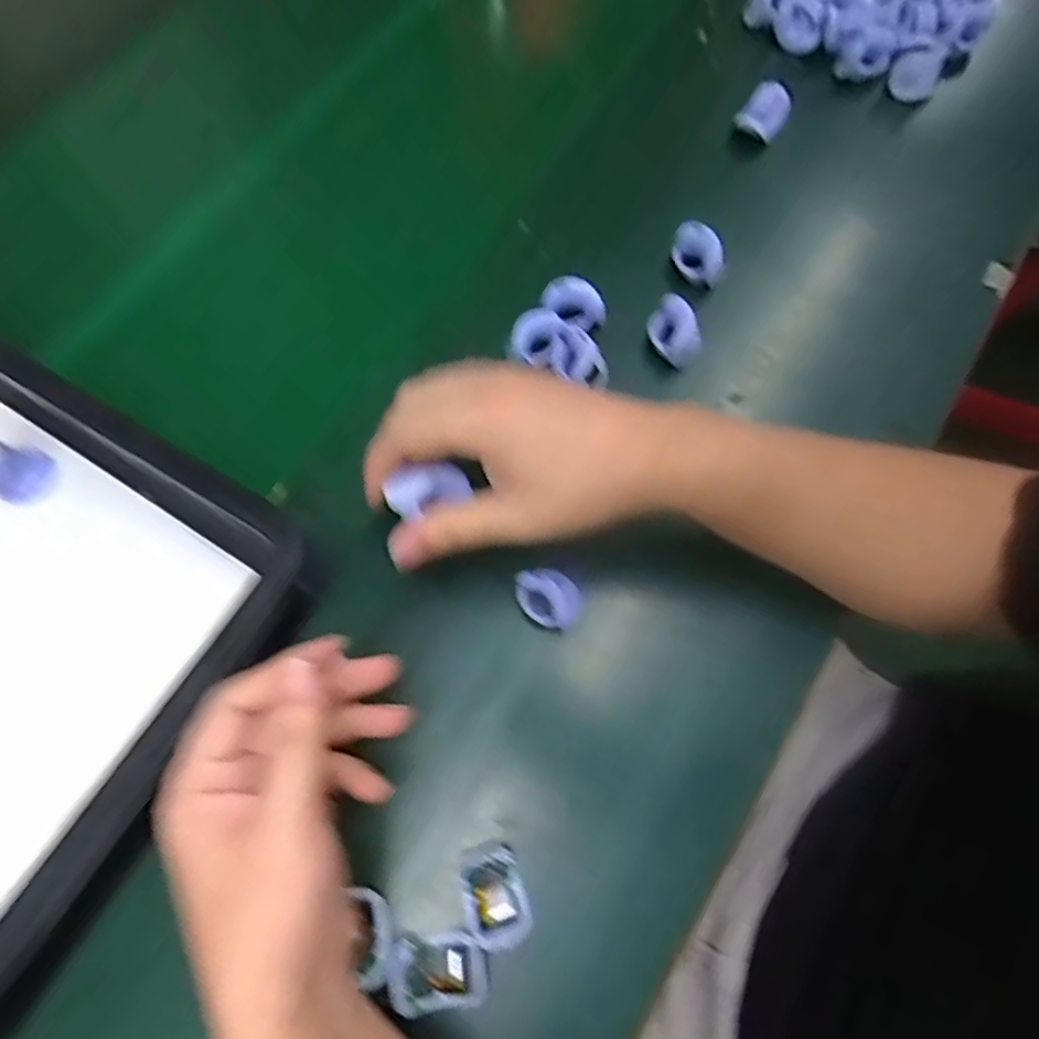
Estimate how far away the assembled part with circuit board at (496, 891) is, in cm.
34.2
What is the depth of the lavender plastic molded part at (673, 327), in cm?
44.5
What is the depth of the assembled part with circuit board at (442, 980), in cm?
33.0
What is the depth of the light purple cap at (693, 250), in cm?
46.6
